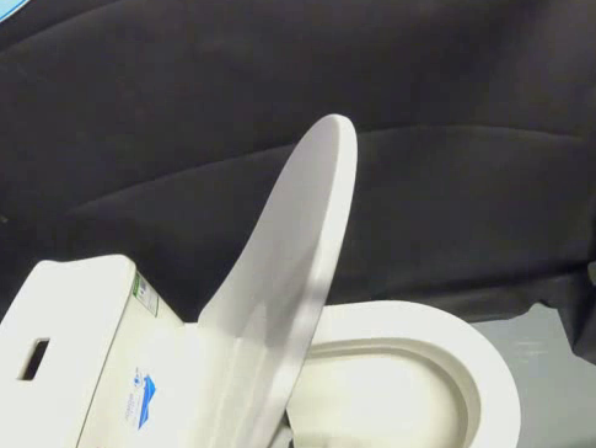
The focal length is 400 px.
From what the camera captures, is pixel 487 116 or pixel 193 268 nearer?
pixel 487 116

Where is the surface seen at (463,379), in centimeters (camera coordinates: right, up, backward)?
(24.4, -24.1, -50.3)

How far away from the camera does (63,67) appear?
54.5 cm

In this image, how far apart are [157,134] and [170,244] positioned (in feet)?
0.892

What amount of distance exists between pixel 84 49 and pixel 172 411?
667 millimetres

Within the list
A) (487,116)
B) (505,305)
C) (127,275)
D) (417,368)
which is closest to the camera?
(127,275)

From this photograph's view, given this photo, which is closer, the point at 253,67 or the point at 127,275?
the point at 127,275

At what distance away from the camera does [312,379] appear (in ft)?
2.092

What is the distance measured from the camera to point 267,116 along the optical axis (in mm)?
668

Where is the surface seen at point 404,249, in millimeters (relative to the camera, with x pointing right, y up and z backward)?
(240, -57, -891)

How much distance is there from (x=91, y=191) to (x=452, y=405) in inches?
30.20

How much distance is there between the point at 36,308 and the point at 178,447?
1.019ft

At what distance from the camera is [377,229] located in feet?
2.774

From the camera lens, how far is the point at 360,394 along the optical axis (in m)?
0.622

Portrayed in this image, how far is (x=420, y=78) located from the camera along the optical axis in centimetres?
64.0

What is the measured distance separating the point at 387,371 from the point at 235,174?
475mm

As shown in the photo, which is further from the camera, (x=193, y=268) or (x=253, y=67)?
(x=193, y=268)

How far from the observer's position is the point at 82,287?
1.708ft

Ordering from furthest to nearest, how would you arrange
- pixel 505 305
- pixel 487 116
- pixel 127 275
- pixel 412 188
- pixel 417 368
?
pixel 505 305
pixel 412 188
pixel 487 116
pixel 417 368
pixel 127 275

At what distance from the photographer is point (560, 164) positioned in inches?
29.84

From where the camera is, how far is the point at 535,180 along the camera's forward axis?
31.01 inches

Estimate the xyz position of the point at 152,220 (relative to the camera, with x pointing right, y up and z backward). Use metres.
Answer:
(-0.282, 0.017, -0.765)

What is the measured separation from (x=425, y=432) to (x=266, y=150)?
2.009 feet
